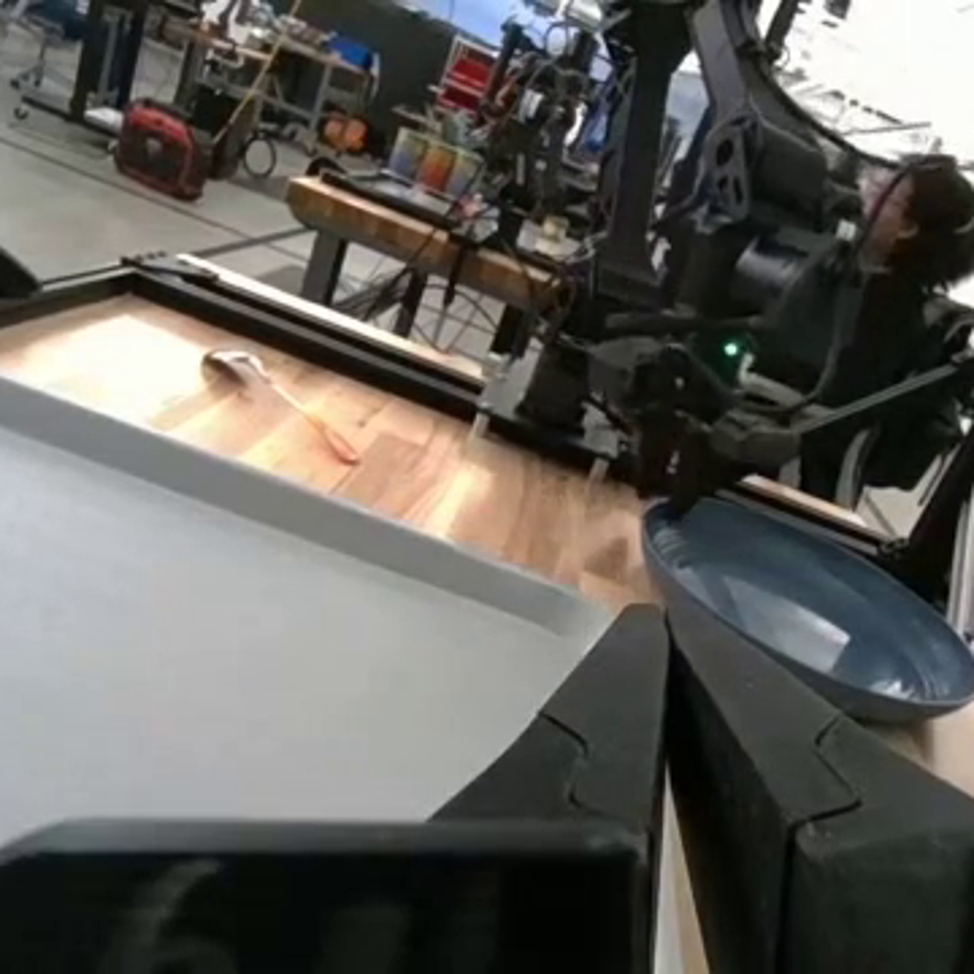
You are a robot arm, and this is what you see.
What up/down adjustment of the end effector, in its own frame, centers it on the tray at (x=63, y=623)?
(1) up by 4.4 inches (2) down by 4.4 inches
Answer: (2)
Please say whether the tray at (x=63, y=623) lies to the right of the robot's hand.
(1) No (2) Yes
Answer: (1)
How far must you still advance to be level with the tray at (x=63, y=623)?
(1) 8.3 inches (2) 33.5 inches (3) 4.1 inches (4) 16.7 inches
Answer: (1)
